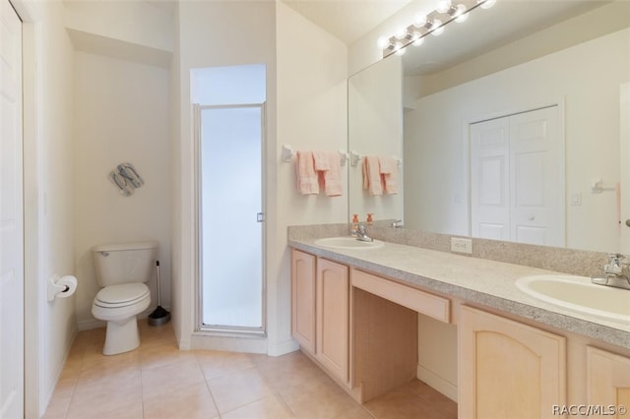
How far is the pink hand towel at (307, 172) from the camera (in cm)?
212.1
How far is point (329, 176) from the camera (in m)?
2.234
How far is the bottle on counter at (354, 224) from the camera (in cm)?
229.9
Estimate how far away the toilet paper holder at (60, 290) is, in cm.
174.9
